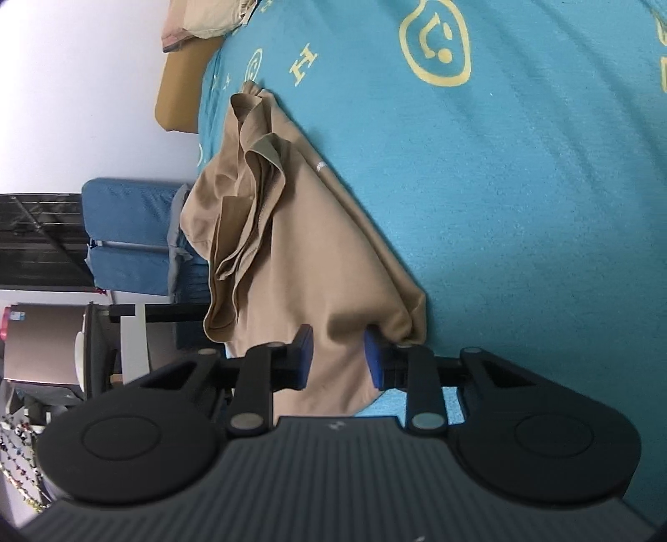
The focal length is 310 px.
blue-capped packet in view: no
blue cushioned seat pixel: <125, 234>
